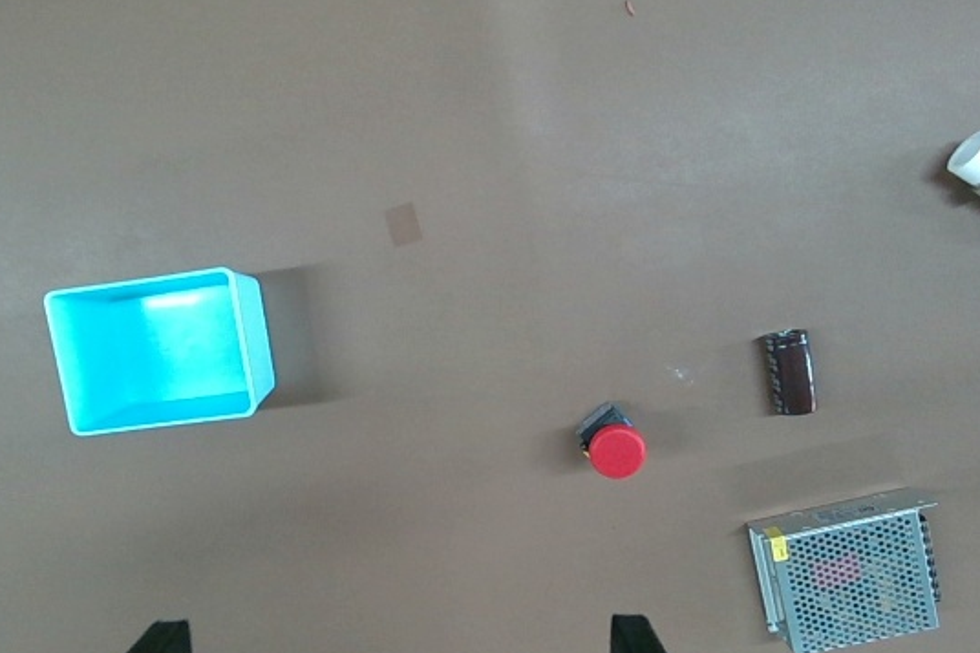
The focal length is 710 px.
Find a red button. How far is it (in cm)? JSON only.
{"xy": [617, 450], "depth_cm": 49.3}
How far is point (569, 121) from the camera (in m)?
0.533
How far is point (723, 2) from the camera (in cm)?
51.4
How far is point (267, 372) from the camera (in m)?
0.562
